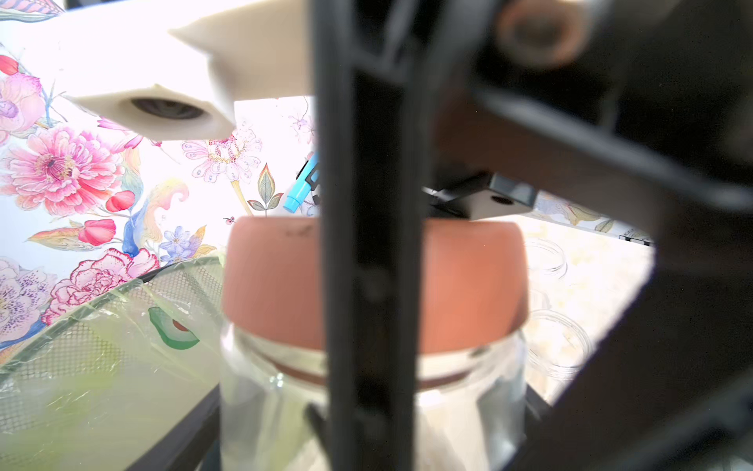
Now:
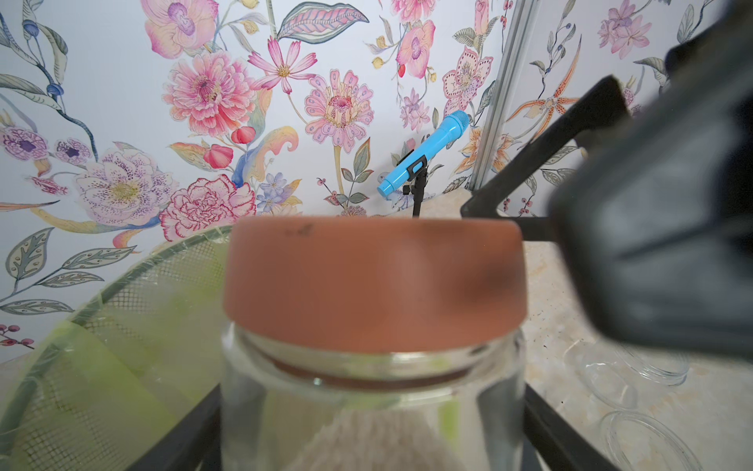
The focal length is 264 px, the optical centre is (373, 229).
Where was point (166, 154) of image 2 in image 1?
[27, 249]
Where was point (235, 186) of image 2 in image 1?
[130, 256]
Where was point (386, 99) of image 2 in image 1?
[269, 124]
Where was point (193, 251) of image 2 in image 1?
[62, 339]
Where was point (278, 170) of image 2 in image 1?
[176, 224]
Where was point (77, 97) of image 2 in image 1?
out of view
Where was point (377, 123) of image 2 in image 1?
[269, 147]
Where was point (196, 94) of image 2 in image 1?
[45, 176]
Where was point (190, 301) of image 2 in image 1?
[76, 390]
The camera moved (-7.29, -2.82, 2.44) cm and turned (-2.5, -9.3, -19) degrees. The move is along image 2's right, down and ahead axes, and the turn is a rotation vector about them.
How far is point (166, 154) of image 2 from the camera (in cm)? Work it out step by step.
Match in image 1: (27, 249)
Lens distortion: small
Corrected for the turn = (27, 249) rotated by (2.5, 9.3, 19) degrees = (133, 146)
Parallax in x = 133 - 166 = -33 px
Pixels from centre = 133 - 373 = -240 px
Depth = (focal length · move right - pixels from centre · move ahead) / parallax = (264 · (-7.29) - (-240) · 2.44) / (-33) = (-1924.56 - (-585.6)) / (-33) = -1338.96 / (-33) = 40.6 cm
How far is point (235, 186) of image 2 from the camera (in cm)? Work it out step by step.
Match in image 1: (130, 256)
Lens distortion: small
Corrected for the turn = (130, 256) rotated by (2.5, 9.3, 19) degrees = (204, 178)
Parallax in x = 204 - 235 = -31 px
Pixels from centre = 204 - 373 = -169 px
Depth = (focal length · move right - pixels from centre · move ahead) / parallax = (264 · (-7.29) - (-169) · 2.44) / (-31) = (-1924.56 - (-412.36)) / (-31) = -1512.2 / (-31) = 48.8 cm
